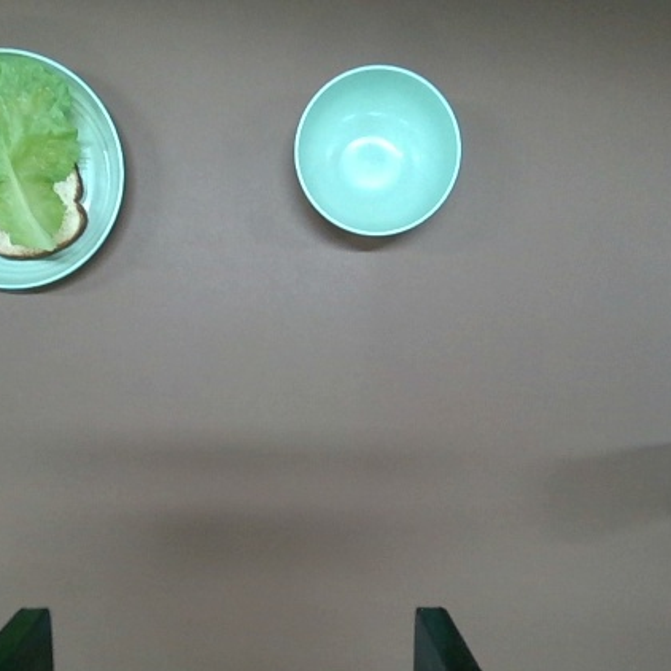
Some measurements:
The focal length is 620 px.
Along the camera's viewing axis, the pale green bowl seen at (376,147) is fifty-three centimetres out.
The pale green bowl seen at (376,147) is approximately thirteen centimetres in width.
